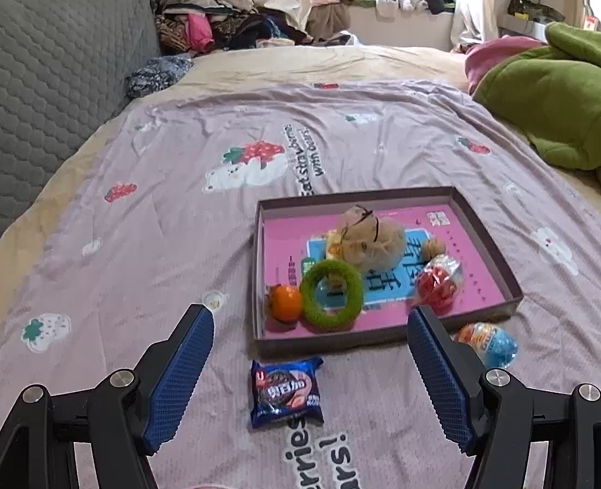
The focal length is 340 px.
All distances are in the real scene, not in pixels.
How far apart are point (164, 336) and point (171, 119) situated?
0.621m

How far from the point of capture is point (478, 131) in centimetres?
66.3

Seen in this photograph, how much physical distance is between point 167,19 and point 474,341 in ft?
6.296

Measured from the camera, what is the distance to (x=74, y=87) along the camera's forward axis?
76.0 centimetres

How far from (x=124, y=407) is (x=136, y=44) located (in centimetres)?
148.3

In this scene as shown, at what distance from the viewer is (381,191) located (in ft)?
1.560

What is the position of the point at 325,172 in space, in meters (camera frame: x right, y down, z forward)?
(0.042, -0.123, 0.566)

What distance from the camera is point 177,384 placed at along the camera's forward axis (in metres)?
0.084

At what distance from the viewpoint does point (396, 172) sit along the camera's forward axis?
0.560 meters

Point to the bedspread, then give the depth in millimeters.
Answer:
(155, 196), 532 millimeters

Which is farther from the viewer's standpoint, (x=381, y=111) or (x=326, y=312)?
(x=381, y=111)

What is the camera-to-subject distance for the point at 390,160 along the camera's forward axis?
23.05 inches

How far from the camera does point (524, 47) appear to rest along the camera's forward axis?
0.628 m

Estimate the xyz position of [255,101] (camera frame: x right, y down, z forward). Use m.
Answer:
(-0.121, -0.369, 0.819)

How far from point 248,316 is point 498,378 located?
315 millimetres

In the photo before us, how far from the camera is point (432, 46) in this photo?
2.426 metres

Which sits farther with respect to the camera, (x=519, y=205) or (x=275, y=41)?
(x=275, y=41)

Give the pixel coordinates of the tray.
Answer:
(469, 258)

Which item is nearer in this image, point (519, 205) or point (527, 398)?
point (527, 398)
